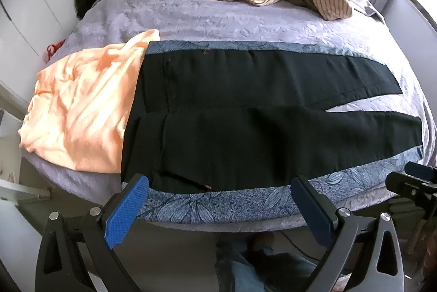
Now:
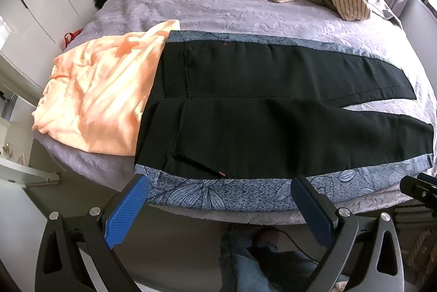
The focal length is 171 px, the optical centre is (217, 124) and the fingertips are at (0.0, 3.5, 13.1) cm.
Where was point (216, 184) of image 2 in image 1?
[204, 197]
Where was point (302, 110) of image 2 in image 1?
[285, 116]
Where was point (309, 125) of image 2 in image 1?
[294, 131]
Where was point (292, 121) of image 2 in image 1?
[277, 128]
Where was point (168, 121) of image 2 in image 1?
[151, 137]
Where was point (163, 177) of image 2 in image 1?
[150, 194]
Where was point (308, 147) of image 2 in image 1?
[294, 153]
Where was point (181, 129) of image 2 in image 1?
[165, 145]
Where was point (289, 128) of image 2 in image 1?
[273, 136]
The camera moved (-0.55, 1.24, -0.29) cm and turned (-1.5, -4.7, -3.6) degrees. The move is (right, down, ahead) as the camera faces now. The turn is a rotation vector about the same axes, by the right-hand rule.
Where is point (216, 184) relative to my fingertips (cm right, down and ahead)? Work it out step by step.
Match in image 1: (204, 197)
Lens distortion: small
Corrected for the turn = (204, 197) rotated by (1.5, 4.7, 3.6) degrees = (214, 191)
Parallax in y = 191 - 184 = 7 px, too small to triangulate
Estimated depth ≈ 24.1 cm
Right of the camera ≈ 0.0 cm
Down from the camera ≈ 8.7 cm
Offset = (right, down, depth) - fingertips = (0.0, 8.7, 24.1) - (0.0, 3.5, 13.1) = (0.0, 5.2, 11.0) cm
Between the fingers? no
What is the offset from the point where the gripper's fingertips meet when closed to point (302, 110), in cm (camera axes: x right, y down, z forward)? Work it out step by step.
Match in image 1: (285, 116)
Lens distortion: small
Corrected for the turn = (285, 116) rotated by (1.5, 4.7, 3.6) degrees = (302, 116)
Parallax in y = 116 - 110 = 6 px, too small to triangulate
Estimated depth ≈ 26.0 cm
Right of the camera ≈ 14.2 cm
Down from the camera ≈ -2.4 cm
Offset = (right, down, depth) - fingertips = (14.2, -2.4, 26.0) - (0.0, 3.5, 13.1) = (14.2, -5.9, 12.9) cm
Between the fingers? no
